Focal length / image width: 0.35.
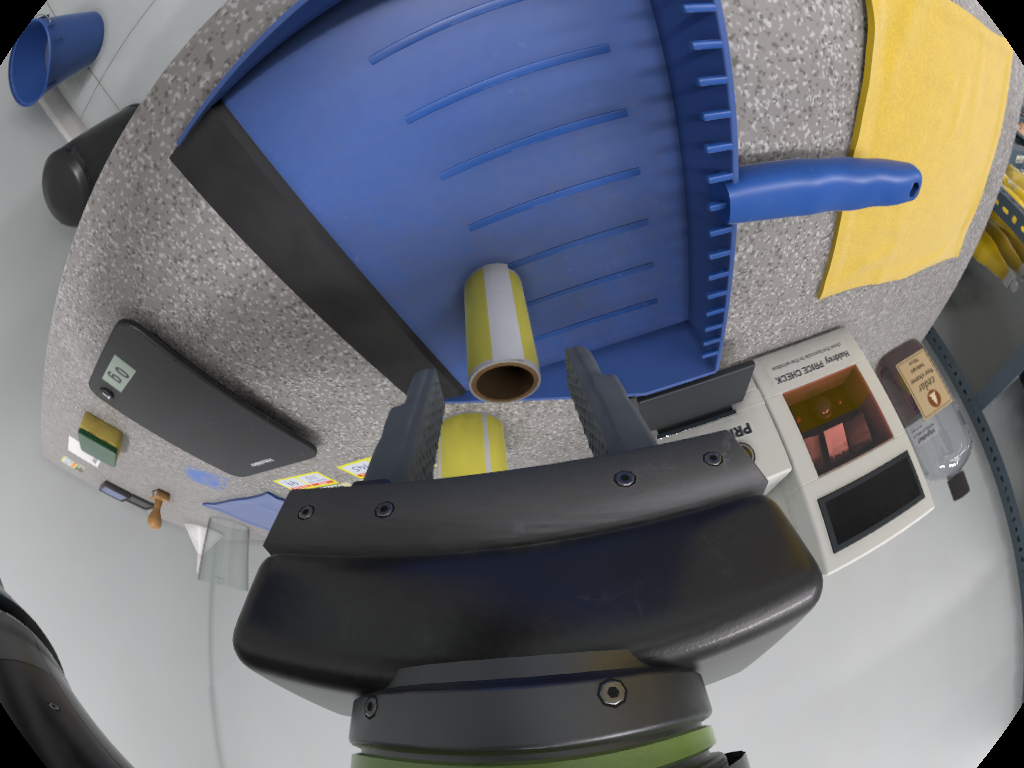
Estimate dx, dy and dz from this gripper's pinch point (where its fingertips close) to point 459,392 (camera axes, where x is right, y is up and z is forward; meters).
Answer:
(-0.034, -0.009, 0.099)

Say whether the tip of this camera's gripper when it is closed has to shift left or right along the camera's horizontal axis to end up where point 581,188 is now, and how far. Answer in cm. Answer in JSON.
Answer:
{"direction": "right", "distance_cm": 3.6}

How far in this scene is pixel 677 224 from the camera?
166 millimetres

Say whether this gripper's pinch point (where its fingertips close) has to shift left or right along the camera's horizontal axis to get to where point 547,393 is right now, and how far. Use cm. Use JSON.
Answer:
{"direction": "right", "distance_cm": 2.8}

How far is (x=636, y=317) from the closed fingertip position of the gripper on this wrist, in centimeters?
11.0

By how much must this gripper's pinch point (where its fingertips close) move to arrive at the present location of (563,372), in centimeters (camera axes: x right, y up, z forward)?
(3.9, 0.5, 8.1)

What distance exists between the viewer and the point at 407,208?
0.479 ft

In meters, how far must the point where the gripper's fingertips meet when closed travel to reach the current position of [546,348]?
0.082

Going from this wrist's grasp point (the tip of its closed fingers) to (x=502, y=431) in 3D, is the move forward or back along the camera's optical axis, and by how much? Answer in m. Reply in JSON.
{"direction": "forward", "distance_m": 0.147}

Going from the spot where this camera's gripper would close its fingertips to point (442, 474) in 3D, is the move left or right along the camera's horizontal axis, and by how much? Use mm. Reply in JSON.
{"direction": "left", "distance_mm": 51}

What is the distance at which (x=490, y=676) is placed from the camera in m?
0.035

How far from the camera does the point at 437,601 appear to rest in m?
0.050

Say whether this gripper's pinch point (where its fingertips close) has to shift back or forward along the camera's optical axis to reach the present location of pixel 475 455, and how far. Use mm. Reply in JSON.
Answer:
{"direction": "forward", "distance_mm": 113}

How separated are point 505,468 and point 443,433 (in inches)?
2.33

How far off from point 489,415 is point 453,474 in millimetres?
60

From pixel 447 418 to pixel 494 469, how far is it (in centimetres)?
6.1

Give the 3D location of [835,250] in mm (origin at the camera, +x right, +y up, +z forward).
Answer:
(231, 95, 174)

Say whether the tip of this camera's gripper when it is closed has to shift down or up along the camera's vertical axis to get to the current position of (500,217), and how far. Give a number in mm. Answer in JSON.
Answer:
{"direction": "up", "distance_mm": 74}

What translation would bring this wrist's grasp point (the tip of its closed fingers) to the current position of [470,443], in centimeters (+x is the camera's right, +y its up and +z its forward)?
(-2.9, -5.0, 11.8)

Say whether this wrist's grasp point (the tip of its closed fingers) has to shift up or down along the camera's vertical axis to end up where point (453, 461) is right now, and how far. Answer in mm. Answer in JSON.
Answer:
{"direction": "down", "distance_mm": 63}
